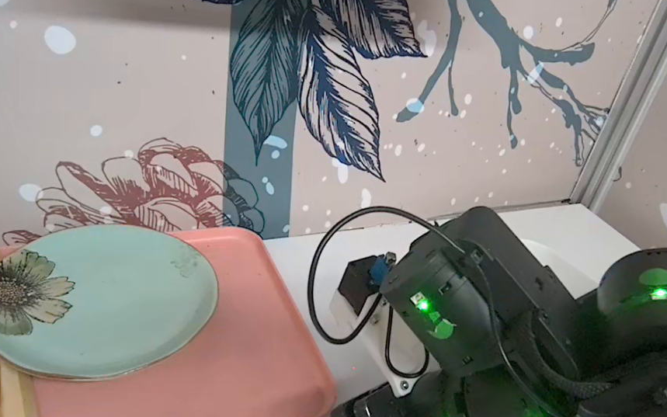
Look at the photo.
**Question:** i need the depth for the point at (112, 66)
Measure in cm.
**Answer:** About 50.9 cm.

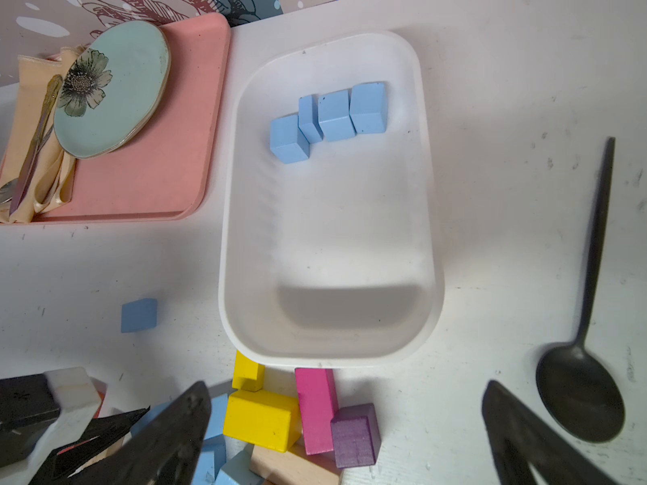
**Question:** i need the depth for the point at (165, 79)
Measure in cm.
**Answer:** About 35.6 cm.

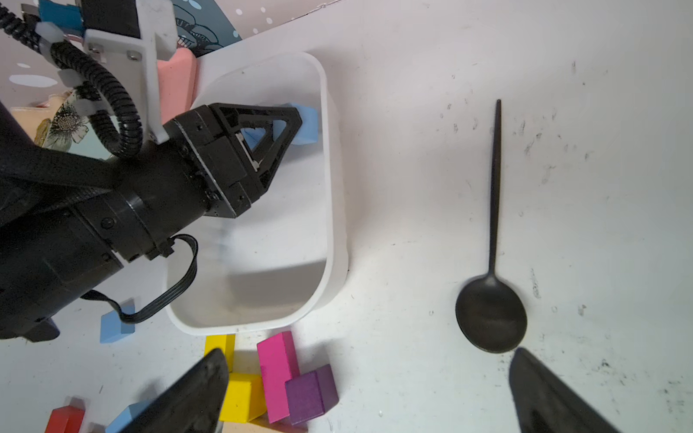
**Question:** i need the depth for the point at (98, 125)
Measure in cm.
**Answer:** About 17.8 cm.

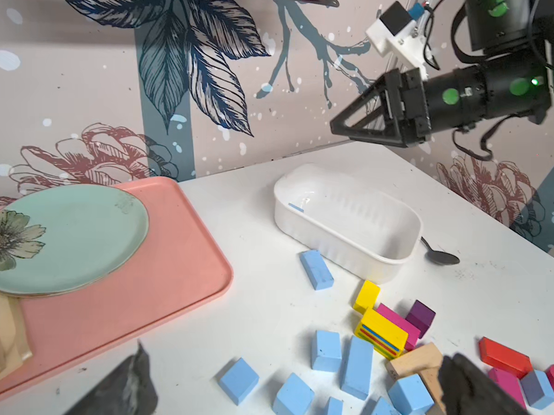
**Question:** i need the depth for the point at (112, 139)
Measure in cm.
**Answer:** About 51.7 cm.

